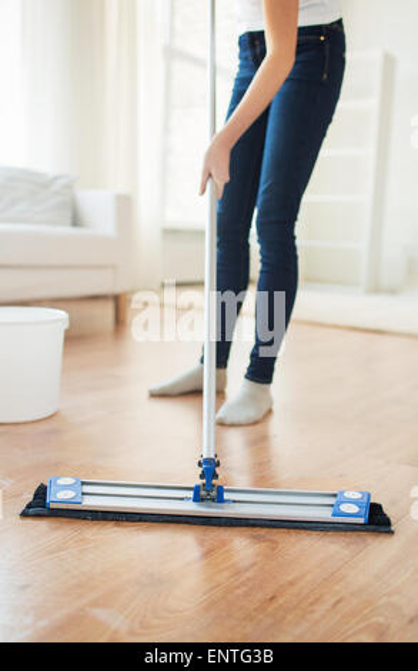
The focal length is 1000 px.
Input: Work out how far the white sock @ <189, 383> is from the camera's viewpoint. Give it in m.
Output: 2.726 m
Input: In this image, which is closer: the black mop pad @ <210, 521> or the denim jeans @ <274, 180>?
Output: the black mop pad
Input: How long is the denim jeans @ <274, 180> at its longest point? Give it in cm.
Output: 85.2 cm
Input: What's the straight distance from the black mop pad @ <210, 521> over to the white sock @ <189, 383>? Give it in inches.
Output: 33.4 in
